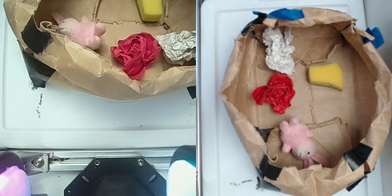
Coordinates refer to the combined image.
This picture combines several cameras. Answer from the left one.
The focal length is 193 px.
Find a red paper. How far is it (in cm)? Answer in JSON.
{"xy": [136, 52], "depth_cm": 24.0}
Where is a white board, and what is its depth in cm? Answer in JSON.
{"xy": [118, 119], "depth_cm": 28.1}
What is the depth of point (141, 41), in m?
0.244
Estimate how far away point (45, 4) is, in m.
0.297
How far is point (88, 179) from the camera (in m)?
0.250
